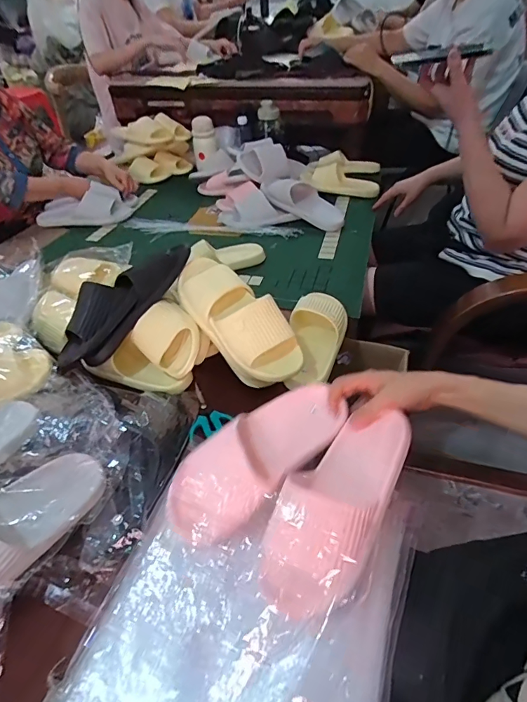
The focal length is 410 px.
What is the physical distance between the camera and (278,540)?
1.404 ft

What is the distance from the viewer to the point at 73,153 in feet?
5.156

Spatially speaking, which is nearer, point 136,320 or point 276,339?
point 276,339

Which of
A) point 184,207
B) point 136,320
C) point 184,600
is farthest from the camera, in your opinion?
point 184,207

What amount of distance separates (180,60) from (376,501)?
6.957 ft

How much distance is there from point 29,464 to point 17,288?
46.4cm

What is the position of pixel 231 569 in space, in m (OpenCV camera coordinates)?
(-0.036, 0.251, 0.465)

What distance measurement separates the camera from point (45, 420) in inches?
23.51

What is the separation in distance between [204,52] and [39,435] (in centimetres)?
206.9

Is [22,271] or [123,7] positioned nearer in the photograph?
[22,271]

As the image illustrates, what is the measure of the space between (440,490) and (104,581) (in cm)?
96.5

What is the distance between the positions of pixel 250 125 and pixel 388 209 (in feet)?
2.034

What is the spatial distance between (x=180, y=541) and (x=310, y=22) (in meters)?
2.536

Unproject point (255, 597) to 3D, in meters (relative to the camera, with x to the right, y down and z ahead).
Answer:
(-0.009, 0.275, 0.448)

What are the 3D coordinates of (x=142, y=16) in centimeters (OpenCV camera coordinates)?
(-60.5, -167.1, 215.1)

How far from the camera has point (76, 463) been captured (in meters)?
0.551

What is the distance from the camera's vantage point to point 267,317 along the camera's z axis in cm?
68.0

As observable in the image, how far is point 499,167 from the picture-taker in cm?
82.9

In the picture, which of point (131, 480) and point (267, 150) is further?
point (267, 150)

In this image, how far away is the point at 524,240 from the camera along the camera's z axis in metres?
0.882

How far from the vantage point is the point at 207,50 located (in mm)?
1968

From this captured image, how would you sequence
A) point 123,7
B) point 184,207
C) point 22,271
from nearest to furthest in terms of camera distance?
point 22,271 → point 184,207 → point 123,7

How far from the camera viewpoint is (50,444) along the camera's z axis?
57.2 centimetres
